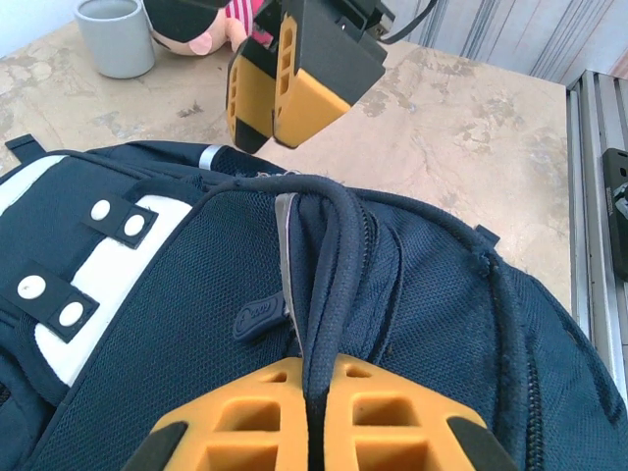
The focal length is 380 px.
Input: Estimate, in the real 3D scene, the distance from the toy located at x=211, y=29 to point x=405, y=203. Measure in metres. No need to be exact. Just the number.
Output: 0.45
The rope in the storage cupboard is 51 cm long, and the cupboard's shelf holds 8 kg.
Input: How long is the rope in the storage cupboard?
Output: 51 cm
Input: Is it the case that point x=333, y=372 is closer to the camera than point x=500, y=85? Reply YES or NO.
Output: YES.
Input: Camera distance of the cup located at x=116, y=37? Measure in metres. No need to be exact. Just the number.
Output: 0.43
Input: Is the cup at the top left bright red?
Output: No, it is a pale grey.
Input: Depth comparison between the toy located at x=211, y=29 and point x=540, y=274: which is farther?
Output: toy located at x=211, y=29
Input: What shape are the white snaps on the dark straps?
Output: Round
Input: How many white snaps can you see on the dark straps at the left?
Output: There are four white snaps.
